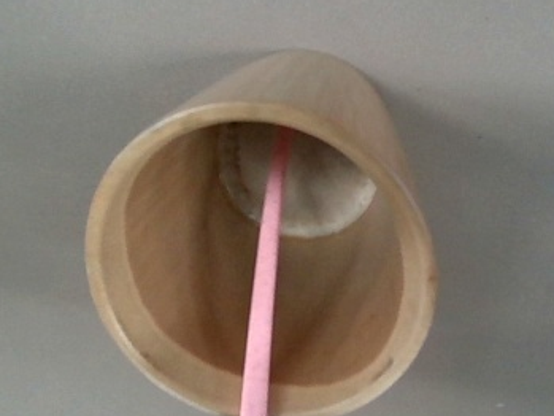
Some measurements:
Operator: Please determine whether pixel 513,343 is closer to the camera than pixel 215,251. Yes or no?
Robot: No
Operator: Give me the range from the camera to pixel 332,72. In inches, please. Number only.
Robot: 8.3
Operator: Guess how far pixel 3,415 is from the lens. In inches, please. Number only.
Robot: 12.8
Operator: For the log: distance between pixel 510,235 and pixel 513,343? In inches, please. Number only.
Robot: 2.2
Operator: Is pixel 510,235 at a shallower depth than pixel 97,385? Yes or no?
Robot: Yes
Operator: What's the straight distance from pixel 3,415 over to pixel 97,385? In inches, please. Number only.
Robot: 2.3
